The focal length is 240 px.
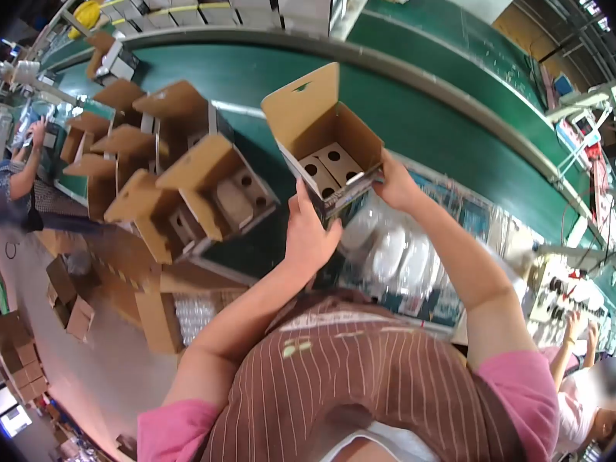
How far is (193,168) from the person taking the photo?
13.30 inches

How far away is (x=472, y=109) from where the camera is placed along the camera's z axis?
1.496ft

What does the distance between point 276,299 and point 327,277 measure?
0.23 meters

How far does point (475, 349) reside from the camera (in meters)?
0.22

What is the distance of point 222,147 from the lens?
0.35 meters

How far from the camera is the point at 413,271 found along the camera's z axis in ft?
1.43

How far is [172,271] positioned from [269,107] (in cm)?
89.3

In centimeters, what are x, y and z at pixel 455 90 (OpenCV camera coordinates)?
(38.4, -37.3, 45.5)

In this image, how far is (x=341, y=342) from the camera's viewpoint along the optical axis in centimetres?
20.9

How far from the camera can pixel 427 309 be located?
1.797 feet

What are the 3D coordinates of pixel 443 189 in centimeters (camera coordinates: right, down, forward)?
(35.0, -10.8, 53.6)

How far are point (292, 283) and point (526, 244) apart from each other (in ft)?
2.49

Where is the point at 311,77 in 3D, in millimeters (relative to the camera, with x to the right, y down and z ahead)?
(3, -200, 263)

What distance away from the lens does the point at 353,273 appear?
0.55 m

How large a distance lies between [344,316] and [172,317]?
1.00 meters

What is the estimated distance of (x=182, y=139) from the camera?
0.49m

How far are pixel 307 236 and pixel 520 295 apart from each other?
2.512 feet
